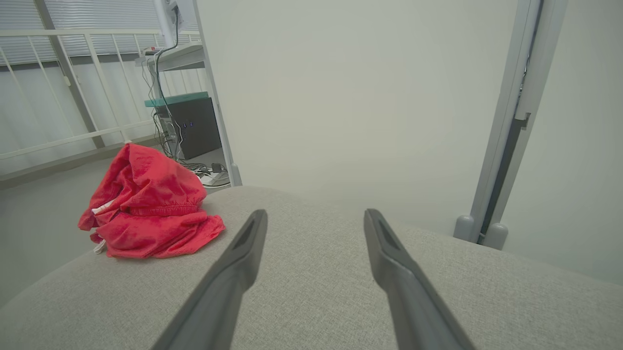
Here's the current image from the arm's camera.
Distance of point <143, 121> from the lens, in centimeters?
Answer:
It's 272.2 cm away.
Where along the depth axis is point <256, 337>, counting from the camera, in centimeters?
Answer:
The depth is 23.4 cm.
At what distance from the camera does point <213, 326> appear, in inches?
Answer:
Close to 2.3 in.
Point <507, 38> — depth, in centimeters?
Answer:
44.0 cm from the camera.
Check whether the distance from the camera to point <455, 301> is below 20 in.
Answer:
Yep
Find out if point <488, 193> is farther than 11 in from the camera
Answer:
Yep
